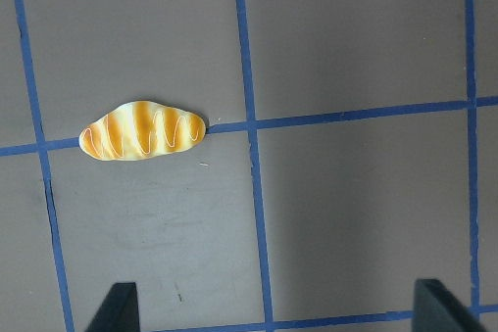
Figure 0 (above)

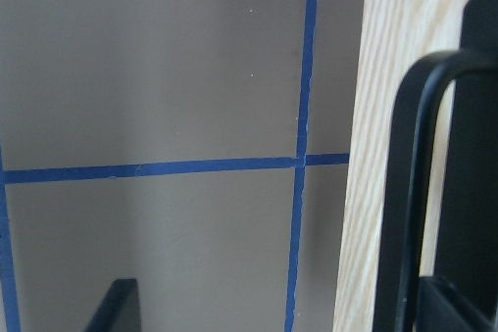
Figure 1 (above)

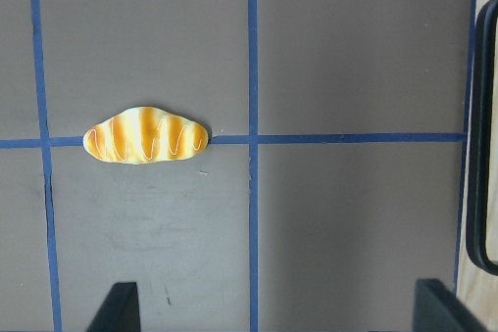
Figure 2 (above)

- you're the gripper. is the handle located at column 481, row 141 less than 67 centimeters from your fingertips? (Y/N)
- Y
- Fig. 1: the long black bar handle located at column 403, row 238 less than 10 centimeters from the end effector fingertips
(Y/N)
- Y
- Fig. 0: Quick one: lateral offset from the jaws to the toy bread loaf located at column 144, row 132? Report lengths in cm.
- Best guess: 12.3 centimeters left.
